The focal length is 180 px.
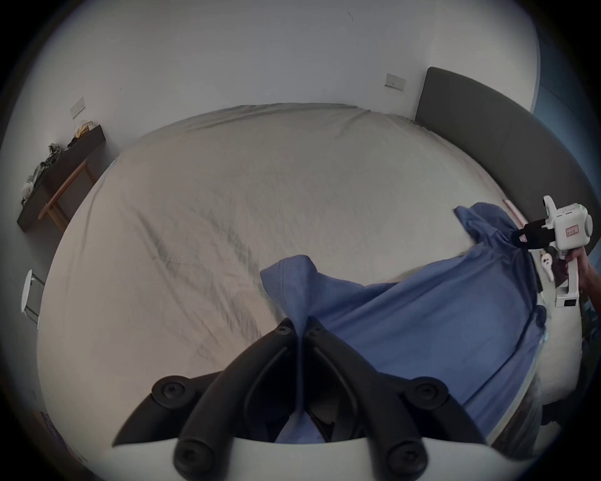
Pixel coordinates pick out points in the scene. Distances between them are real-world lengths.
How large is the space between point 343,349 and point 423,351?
176 mm

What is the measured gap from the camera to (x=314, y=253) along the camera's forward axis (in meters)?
0.242

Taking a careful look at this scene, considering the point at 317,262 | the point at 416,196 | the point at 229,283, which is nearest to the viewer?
the point at 229,283

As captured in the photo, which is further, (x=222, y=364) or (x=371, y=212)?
(x=371, y=212)

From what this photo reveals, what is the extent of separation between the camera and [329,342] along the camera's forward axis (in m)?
0.074

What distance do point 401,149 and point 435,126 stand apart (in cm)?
81.1

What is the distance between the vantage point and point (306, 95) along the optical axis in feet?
2.694

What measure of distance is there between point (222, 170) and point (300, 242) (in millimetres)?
268

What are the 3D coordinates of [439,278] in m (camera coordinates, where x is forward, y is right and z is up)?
(0.205, 0.201, -0.054)

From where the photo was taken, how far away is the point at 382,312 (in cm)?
18.0

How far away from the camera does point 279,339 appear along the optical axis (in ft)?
0.262

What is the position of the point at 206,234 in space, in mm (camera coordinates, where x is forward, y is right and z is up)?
(253, -148, 10)

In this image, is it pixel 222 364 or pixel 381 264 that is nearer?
pixel 222 364

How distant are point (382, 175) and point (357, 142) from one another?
0.195m

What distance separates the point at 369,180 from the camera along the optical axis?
1.180 feet

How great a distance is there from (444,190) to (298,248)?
452 mm

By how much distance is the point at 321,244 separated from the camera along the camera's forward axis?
25.3 centimetres

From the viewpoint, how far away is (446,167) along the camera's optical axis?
1.607ft

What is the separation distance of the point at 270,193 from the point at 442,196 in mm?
425

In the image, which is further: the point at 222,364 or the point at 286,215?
the point at 286,215

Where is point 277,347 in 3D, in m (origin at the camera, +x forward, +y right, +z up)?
(0.073, -0.011, -0.050)

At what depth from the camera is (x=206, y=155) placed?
1.371 ft

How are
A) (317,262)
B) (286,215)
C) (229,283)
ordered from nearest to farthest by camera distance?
(229,283)
(317,262)
(286,215)
